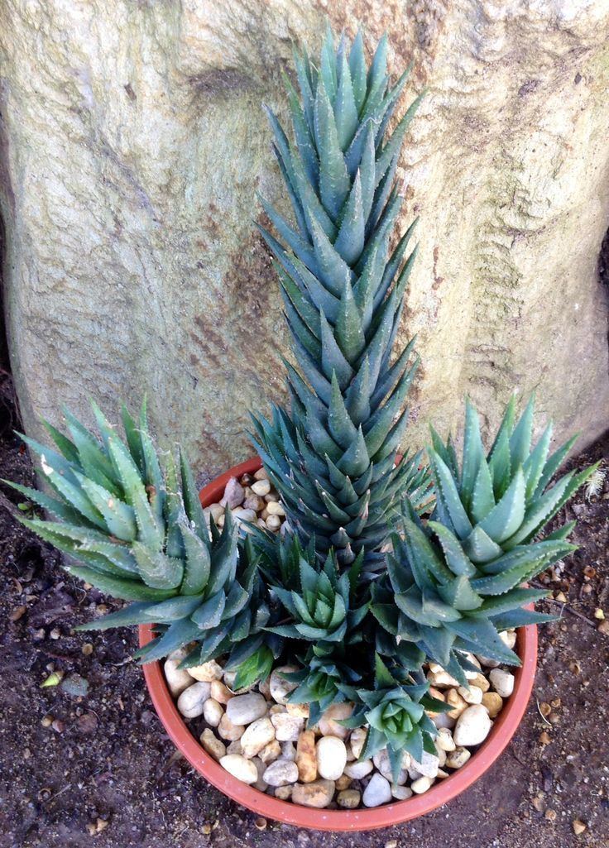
### How far does the camera sit from the rosette of leaves @ (x=342, y=307)? Roughly is fine.
Approximately 553 millimetres.

### Need the farther of the spot at pixel (x=367, y=119) and the spot at pixel (x=193, y=268) from the camera.
The spot at pixel (x=193, y=268).

### Not the pixel distance, the real one: how far is the tan rock @ (x=306, y=756) from the terracotta pot @ (x=363, y=814)? Roughly is fine.
Approximately 49 millimetres.

### Range to the tan rock @ (x=306, y=756)? Roughly is fine.
Approximately 675 millimetres.

